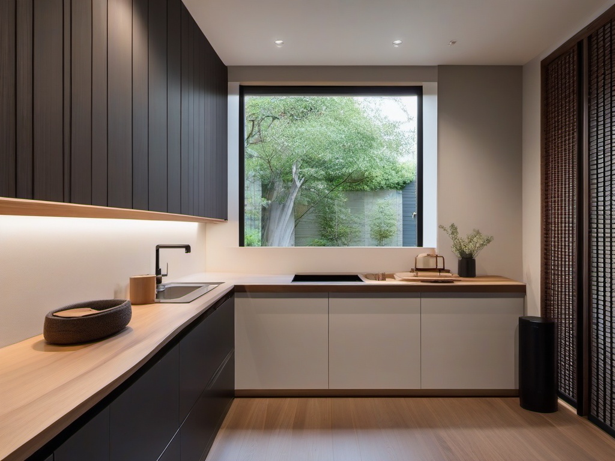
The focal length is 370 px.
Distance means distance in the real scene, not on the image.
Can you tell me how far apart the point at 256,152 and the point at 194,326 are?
2.07 meters

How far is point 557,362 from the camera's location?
8.65ft

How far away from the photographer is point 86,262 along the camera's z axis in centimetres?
172

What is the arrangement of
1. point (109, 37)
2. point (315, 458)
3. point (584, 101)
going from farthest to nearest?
point (584, 101), point (315, 458), point (109, 37)

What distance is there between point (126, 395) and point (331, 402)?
1.88 meters

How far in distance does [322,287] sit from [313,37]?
71.7 inches

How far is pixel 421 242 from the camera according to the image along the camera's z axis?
3422mm

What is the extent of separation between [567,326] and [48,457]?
2947 mm

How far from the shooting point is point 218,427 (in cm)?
230

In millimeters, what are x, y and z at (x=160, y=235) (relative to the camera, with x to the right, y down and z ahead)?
(-974, 30, 2473)

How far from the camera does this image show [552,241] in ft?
9.07

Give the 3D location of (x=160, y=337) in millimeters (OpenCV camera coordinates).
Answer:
(-530, 386, 1341)

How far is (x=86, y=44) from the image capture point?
132cm

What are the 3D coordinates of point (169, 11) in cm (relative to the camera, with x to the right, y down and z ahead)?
(-75, -119, 202)

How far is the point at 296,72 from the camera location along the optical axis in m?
3.26

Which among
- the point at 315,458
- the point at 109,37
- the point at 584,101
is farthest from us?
the point at 584,101

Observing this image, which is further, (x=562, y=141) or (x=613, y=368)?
(x=562, y=141)

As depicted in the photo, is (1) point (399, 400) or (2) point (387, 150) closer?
(1) point (399, 400)

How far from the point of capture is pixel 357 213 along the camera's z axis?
349 cm

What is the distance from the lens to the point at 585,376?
7.86ft

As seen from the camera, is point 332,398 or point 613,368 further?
point 332,398

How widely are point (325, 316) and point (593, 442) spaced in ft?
5.68

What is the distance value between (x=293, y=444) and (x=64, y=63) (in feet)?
7.07
